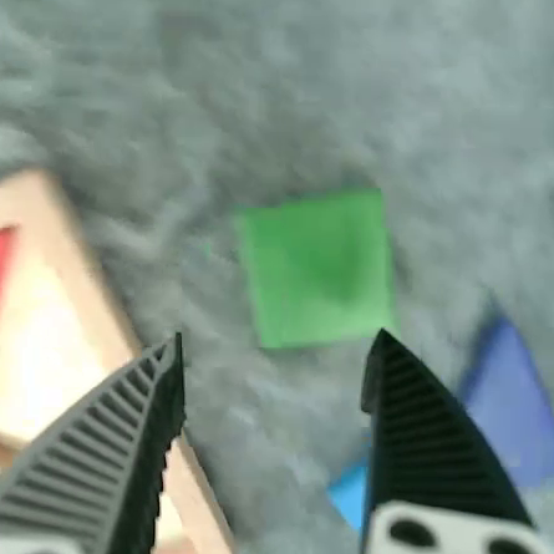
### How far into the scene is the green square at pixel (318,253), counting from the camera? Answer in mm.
approximately 138 mm

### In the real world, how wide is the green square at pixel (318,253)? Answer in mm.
approximately 35 mm

